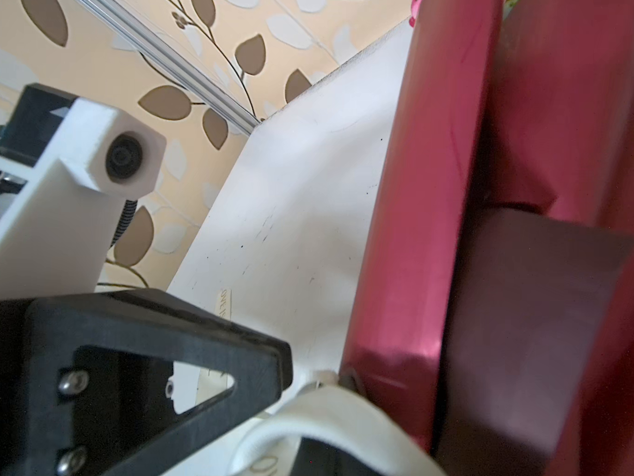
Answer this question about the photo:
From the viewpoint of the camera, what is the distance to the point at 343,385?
0.091 m

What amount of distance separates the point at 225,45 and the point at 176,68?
0.520 feet

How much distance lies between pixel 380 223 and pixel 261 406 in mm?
70

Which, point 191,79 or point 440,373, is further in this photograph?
point 191,79

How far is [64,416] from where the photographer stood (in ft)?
0.370

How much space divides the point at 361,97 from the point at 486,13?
0.257 metres

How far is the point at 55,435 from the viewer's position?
4.42 inches

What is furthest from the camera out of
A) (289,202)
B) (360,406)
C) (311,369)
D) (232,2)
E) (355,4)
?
(232,2)

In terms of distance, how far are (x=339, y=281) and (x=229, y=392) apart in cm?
12.4

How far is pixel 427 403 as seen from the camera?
83 millimetres

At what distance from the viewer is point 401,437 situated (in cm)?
7.0

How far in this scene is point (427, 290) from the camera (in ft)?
0.289

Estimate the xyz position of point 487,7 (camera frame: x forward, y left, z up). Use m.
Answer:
(0.095, -0.057, 0.072)

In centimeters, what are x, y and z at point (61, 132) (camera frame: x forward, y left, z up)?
(11.5, 9.1, 3.6)

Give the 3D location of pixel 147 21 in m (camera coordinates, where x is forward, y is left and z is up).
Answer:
(0.597, 0.326, 0.393)

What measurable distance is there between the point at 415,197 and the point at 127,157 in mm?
106

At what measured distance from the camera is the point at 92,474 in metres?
0.114

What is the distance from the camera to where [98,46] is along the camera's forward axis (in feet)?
1.964

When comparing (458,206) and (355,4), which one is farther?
(355,4)

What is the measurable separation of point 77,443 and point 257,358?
6.6 cm

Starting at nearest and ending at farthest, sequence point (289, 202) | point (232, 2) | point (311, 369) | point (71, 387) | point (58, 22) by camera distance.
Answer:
point (71, 387)
point (311, 369)
point (289, 202)
point (232, 2)
point (58, 22)

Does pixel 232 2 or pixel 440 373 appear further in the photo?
pixel 232 2

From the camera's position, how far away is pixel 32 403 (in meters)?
0.111
